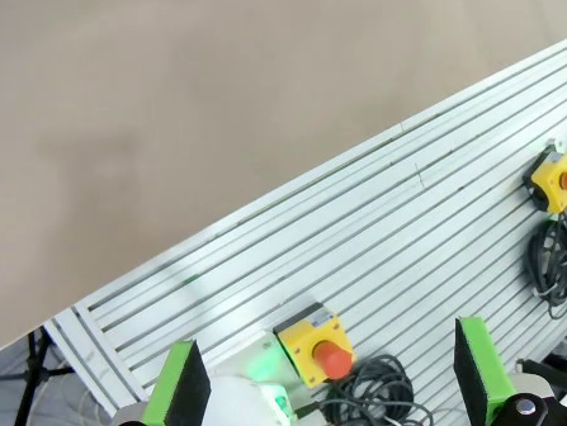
- Give the depth of the surface at (514, 86) relative to the camera. No need to be exact.
- roughly 683 mm
- From where this photo was taken, how far away is the surface at (65, 166)? No need to be exact.
- roughly 351 mm
- Does the surface at (411, 412) appear closer to the camera than the surface at (203, 99) in this picture?
- no
